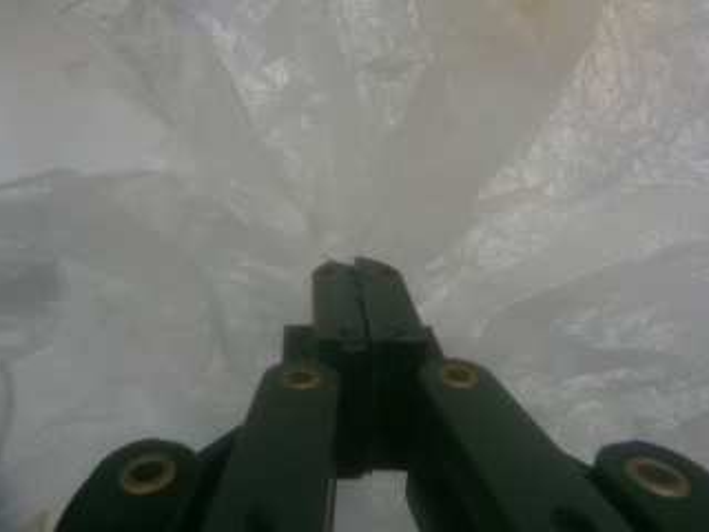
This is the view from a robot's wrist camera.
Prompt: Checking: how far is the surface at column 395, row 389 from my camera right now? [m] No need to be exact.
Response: Maybe 0.08 metres.

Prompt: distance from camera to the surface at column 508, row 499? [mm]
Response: That's 51 millimetres.

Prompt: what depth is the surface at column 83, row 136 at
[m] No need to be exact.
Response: It's about 0.18 metres away.

